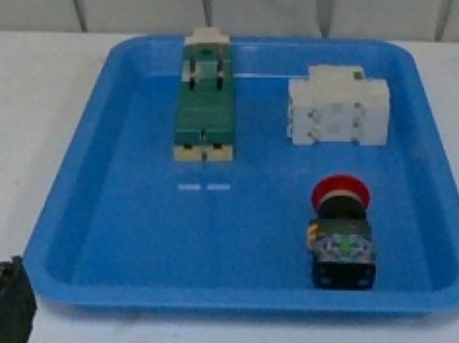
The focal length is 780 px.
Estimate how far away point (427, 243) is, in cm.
49.5
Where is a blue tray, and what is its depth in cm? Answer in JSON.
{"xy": [128, 250], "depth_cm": 49.6}
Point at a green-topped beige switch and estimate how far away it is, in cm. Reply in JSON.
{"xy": [206, 95], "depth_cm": 60.1}
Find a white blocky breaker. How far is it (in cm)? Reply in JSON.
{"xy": [339, 107], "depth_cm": 58.7}
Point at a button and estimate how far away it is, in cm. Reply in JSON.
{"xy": [341, 233], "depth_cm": 46.4}
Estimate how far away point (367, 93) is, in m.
0.59
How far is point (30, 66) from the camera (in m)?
0.70
